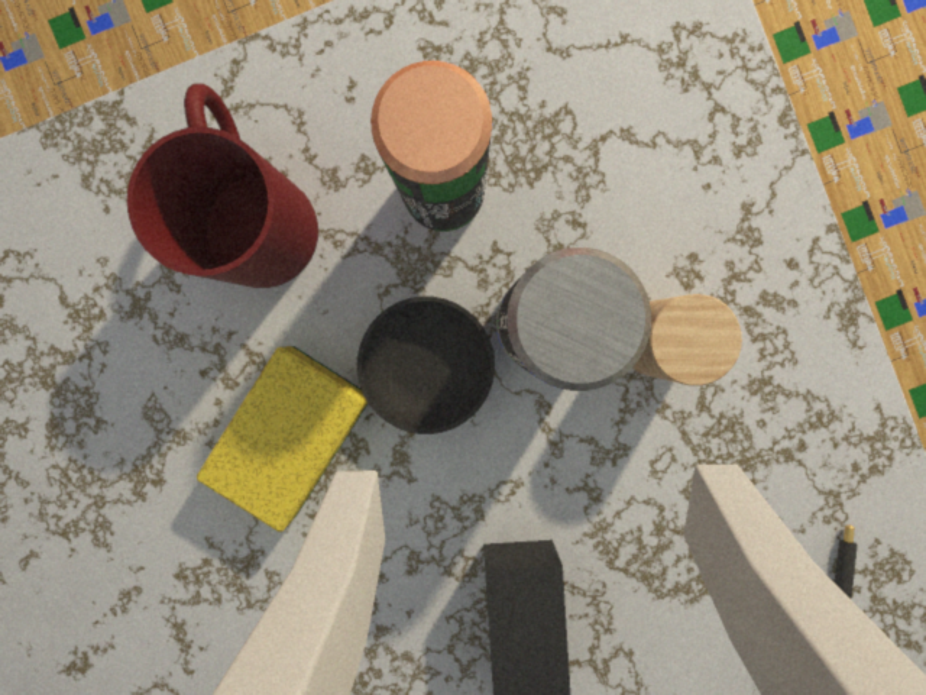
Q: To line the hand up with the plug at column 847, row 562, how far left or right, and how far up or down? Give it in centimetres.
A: right 23.1 centimeters and down 21.3 centimeters
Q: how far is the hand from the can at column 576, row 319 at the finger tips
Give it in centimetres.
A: 16.1 centimeters
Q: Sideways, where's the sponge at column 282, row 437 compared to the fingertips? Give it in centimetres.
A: left 12.8 centimeters
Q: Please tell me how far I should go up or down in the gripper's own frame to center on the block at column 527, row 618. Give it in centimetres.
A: down 21.9 centimeters
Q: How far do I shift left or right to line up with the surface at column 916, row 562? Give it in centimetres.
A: right 28.2 centimeters
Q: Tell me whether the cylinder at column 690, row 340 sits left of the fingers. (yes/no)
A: no
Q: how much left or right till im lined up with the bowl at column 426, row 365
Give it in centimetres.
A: left 4.2 centimeters
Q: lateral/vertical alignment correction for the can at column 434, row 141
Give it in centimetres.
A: left 2.9 centimeters and up 4.7 centimeters
